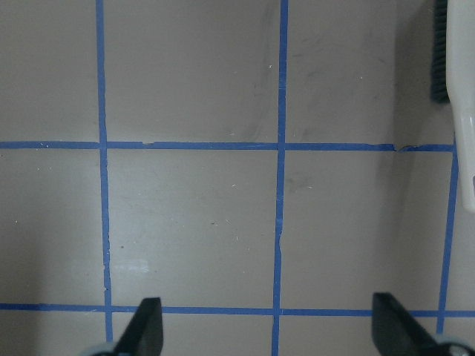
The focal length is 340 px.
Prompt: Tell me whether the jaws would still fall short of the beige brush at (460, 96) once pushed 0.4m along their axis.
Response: No

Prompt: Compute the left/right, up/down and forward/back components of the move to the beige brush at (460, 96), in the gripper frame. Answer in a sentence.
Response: The TCP reaches the beige brush at (460, 96) after a tool-frame translation of 9.8in to the right, 5.1in up and 10.4in forward.

